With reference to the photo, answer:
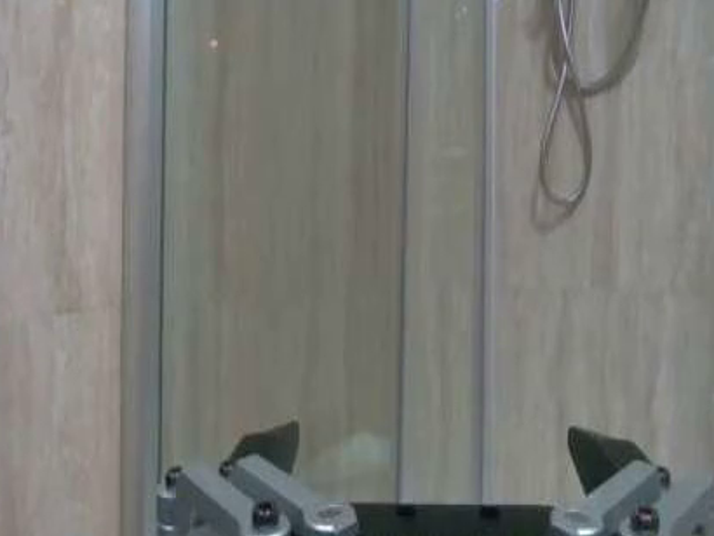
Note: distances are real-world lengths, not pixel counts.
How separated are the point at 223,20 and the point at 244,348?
311 mm

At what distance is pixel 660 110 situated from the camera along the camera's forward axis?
1.148 metres

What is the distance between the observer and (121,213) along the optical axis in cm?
72.4

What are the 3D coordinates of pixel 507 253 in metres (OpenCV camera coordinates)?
(0.343, -0.027, 1.269)

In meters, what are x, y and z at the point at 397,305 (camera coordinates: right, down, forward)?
(0.044, 0.028, 0.597)

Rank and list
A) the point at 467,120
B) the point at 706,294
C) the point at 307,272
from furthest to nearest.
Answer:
the point at 706,294 > the point at 307,272 > the point at 467,120

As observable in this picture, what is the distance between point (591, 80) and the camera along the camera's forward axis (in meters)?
1.213

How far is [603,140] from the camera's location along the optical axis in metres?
1.199

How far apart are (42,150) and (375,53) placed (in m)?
0.369

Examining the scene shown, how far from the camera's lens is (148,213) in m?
0.730

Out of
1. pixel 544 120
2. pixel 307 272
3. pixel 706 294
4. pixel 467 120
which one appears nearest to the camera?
pixel 467 120

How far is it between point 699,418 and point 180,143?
1.045 meters

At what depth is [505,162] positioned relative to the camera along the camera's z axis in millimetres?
1188

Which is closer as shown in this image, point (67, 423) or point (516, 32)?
point (67, 423)

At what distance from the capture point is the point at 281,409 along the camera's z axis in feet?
2.188

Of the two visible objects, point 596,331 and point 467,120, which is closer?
point 467,120

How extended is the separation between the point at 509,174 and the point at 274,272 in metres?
0.678

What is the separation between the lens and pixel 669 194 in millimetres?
1137

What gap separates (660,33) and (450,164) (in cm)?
84.1

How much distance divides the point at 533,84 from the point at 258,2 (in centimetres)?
77.8

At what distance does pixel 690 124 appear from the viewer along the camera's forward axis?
112.1cm

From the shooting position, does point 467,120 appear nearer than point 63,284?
Yes

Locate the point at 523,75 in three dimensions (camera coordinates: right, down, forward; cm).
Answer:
(38.6, -33.6, 128.3)
